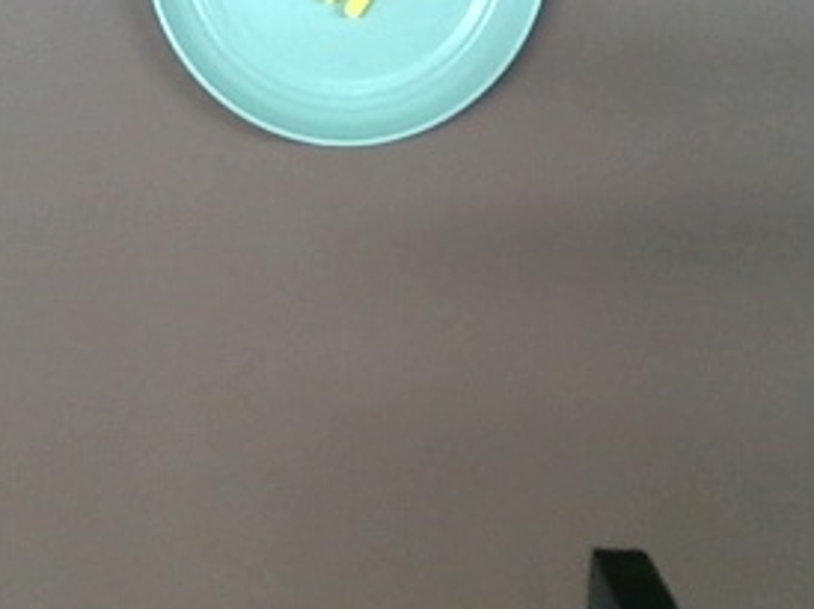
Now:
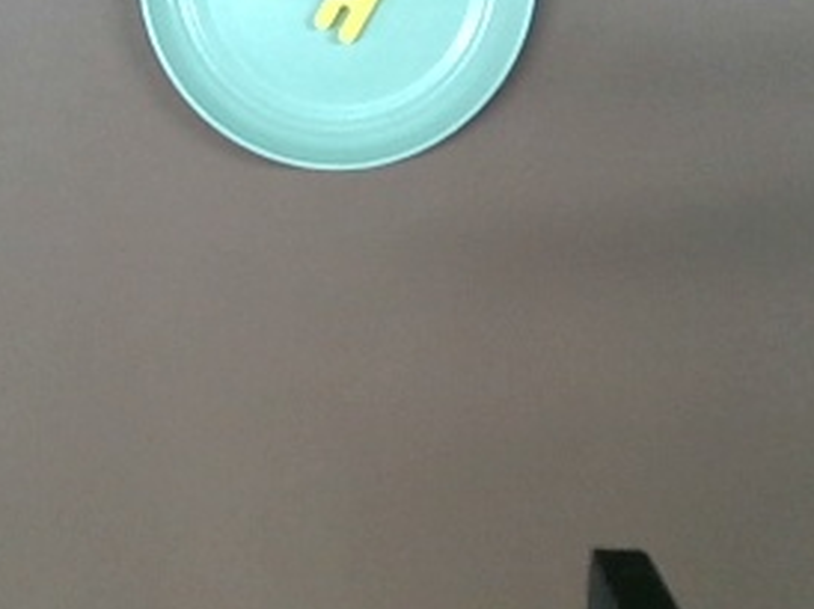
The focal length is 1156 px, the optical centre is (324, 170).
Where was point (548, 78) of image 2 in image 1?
[554, 62]
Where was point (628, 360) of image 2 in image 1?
[620, 350]
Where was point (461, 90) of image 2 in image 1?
[468, 70]
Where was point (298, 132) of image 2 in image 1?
[300, 106]
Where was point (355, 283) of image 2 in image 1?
[349, 262]
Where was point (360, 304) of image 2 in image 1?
[354, 284]
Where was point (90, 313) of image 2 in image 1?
[78, 283]
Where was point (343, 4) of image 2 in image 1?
out of view
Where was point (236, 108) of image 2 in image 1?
[238, 79]
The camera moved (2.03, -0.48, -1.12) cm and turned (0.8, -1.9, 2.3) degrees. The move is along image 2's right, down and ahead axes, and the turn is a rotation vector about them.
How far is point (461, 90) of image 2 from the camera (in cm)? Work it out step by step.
In image 1: (468, 70)
Lens distortion: small
Corrected for the turn = (468, 70) rotated by (-0.8, 1.9, -2.3) degrees = (503, 79)
Shift in x = 503 - 461 = 42 px
Pixels from centre = 503 - 324 = 179 px
Depth = (focal length * move right - pixels from centre * move ahead) / shift = (1156 * 2.03 - 179 * (-1.12)) / 42 = (2346.68 - (-200.48)) / 42 = 2547.16 / 42 = 60.6 cm
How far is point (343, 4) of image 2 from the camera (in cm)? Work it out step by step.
In image 1: out of view, so can't triangulate
Depth by eye: about 59.6 cm
